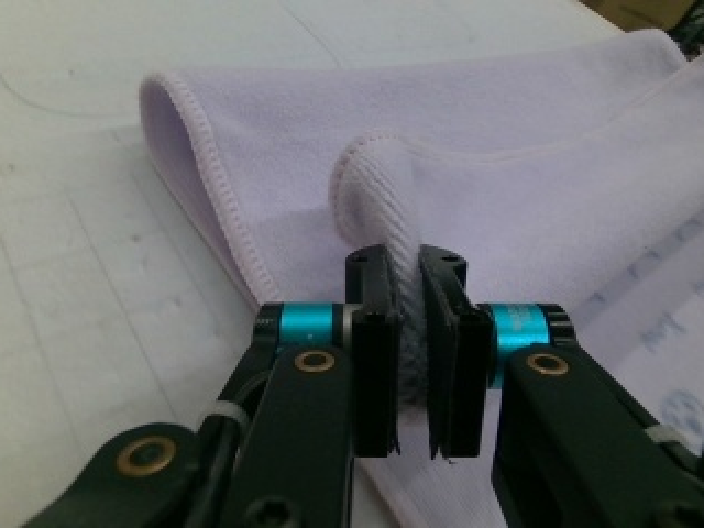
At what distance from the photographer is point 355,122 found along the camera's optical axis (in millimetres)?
181

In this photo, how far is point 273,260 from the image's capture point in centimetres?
13.1

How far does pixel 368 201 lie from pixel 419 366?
0.036 m

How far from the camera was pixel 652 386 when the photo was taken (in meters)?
0.164

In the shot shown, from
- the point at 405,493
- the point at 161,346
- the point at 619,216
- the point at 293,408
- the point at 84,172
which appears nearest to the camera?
the point at 293,408

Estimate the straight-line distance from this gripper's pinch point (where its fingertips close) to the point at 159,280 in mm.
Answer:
68

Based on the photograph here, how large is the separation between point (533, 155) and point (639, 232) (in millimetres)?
55

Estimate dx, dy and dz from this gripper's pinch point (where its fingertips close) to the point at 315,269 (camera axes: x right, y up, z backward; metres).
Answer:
(-0.021, 0.006, -0.023)

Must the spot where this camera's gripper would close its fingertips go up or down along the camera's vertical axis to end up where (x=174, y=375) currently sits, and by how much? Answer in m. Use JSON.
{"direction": "down", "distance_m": 0.020}

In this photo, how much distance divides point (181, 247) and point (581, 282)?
132 millimetres

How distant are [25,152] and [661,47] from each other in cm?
36.9

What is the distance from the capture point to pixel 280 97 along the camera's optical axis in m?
0.166

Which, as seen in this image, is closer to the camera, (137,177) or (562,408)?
(562,408)

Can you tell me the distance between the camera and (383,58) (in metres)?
0.260

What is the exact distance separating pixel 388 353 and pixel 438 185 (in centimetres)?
10.5

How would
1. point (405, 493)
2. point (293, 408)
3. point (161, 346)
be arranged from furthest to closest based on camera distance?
point (161, 346), point (405, 493), point (293, 408)

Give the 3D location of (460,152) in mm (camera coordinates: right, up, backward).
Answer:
(45, 46, -195)

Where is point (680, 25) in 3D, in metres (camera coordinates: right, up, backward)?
(1.601, 1.164, -2.299)

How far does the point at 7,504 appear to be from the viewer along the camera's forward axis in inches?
3.66

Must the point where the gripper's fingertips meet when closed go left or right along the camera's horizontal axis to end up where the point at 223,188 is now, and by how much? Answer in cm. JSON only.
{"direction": "left", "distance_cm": 4.3}

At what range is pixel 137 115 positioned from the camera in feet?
0.572

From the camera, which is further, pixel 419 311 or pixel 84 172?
pixel 84 172

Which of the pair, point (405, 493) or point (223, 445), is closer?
point (223, 445)

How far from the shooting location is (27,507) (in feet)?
0.307

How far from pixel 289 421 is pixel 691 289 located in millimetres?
218

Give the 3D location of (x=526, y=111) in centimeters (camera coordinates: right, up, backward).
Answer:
(8.7, 7.6, -23.6)

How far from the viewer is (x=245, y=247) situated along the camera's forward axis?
118mm
